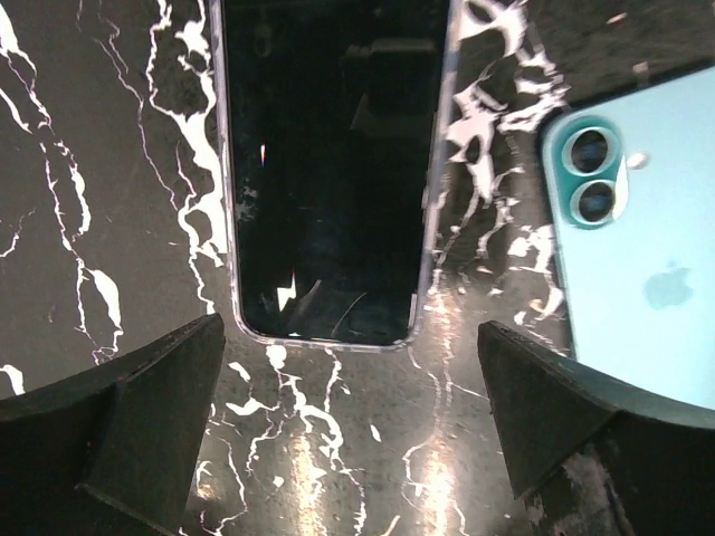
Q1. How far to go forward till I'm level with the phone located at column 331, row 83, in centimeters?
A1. 6.1 centimeters

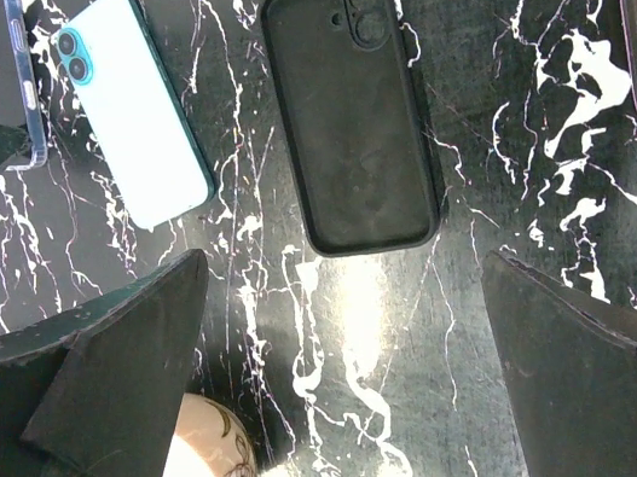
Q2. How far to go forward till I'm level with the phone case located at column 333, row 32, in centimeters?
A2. 15.3 centimeters

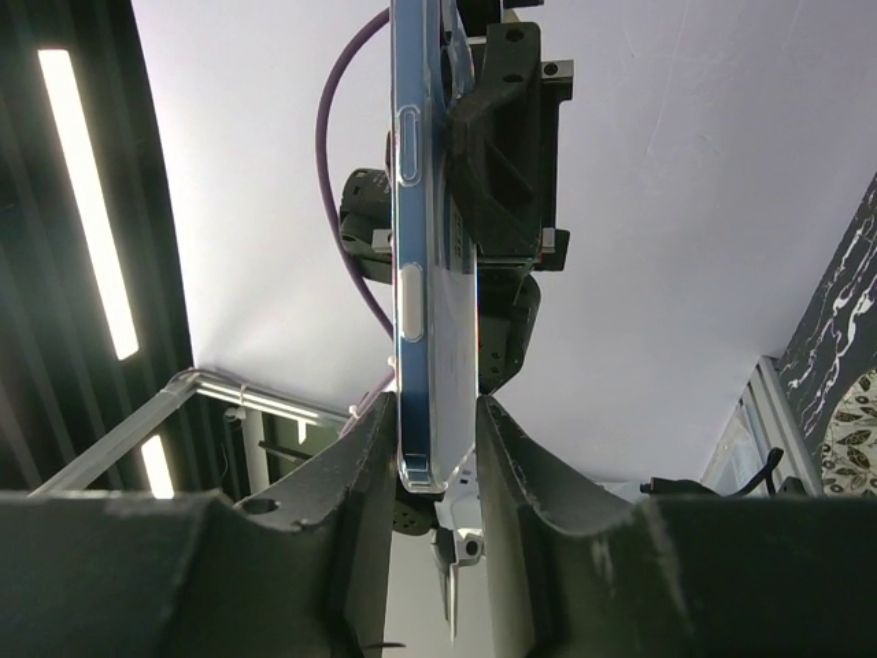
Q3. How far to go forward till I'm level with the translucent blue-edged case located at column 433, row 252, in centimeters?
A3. 2.6 centimeters

